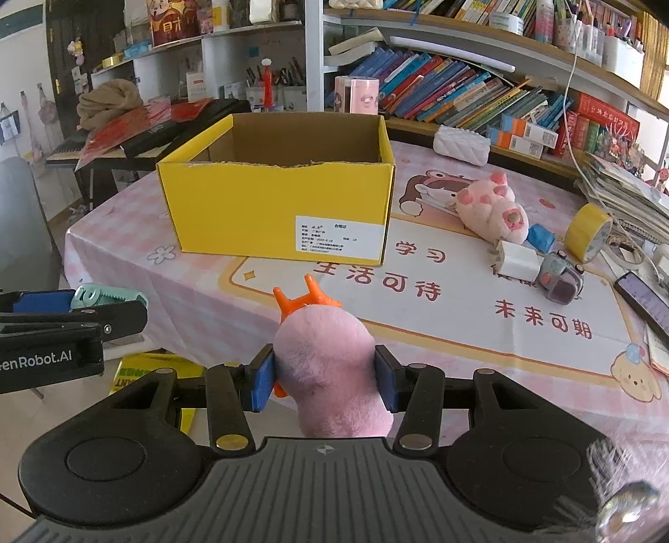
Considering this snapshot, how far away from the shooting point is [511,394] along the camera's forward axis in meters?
0.072

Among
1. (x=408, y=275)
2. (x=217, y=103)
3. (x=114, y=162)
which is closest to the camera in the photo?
(x=408, y=275)

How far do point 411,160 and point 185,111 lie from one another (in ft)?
2.145

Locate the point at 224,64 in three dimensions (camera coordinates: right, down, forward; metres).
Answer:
(-0.338, -0.723, 0.836)

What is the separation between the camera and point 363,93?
474mm

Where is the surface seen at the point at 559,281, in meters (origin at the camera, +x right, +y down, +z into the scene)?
(0.260, 0.005, 0.273)

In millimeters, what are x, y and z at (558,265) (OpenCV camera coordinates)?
(265, -13, 281)

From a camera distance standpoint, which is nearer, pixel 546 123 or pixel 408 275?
pixel 408 275

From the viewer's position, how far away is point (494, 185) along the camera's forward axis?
34.5 centimetres

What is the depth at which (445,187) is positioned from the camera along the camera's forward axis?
48.8 cm

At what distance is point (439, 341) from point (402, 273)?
92mm

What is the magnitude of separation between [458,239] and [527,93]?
20.84 inches

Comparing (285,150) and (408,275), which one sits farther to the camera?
(285,150)

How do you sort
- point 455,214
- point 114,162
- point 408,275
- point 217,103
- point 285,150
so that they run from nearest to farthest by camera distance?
point 408,275
point 455,214
point 285,150
point 114,162
point 217,103

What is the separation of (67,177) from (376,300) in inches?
110.65

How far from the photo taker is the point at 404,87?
65.6cm

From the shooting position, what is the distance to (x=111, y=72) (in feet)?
3.056

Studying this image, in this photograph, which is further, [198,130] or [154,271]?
[198,130]

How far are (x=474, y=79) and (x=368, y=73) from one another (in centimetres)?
26.9

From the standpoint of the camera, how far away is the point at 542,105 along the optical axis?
532 mm

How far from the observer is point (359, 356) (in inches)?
4.80

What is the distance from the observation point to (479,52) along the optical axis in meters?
0.561

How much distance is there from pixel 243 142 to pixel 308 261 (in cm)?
25.4
